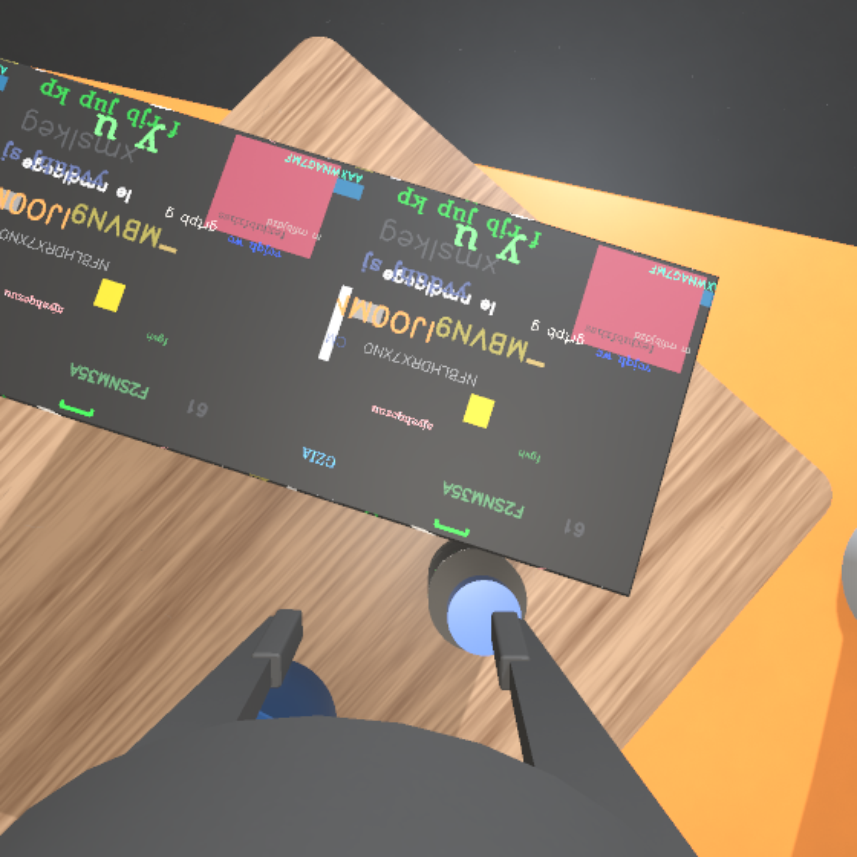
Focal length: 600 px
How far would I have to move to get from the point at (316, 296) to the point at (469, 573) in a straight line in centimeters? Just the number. 14.1
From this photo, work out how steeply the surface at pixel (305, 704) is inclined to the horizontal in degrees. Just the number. 88
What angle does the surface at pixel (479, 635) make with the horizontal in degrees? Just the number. 0
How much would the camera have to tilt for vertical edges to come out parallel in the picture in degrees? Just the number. 85
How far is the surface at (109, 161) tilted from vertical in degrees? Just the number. 90
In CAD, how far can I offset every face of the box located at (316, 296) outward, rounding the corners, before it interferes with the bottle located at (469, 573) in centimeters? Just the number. 0.8
